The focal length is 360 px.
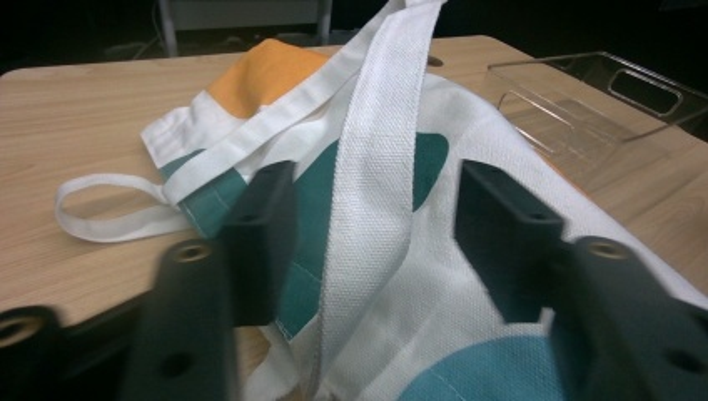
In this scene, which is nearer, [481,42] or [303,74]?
[303,74]

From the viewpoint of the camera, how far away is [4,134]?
31.1 centimetres

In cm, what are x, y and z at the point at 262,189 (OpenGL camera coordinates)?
(-2.3, 0.3, -9.2)

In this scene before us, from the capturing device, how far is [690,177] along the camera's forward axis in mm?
451

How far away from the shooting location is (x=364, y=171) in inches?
4.16

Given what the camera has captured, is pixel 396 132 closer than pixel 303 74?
Yes

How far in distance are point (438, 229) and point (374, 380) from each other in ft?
0.217

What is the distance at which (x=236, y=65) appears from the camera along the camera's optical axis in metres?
0.329

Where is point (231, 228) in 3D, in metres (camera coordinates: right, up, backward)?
(-0.026, -0.006, -0.076)

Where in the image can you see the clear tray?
(583, 101)

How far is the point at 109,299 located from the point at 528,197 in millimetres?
239

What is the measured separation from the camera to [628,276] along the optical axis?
0.063 meters

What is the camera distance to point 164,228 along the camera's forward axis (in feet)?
0.865

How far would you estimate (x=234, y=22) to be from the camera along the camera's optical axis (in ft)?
5.417

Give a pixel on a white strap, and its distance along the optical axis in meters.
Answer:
(379, 151), 0.107 meters

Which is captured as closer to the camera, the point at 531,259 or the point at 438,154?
the point at 531,259

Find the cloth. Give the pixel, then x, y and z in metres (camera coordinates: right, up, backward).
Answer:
[476, 117], at (0.063, 0.042, -0.185)

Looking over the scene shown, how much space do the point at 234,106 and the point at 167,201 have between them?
0.316 feet

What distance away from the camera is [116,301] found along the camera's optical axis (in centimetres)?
21.8

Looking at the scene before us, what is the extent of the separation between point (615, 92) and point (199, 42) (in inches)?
70.55
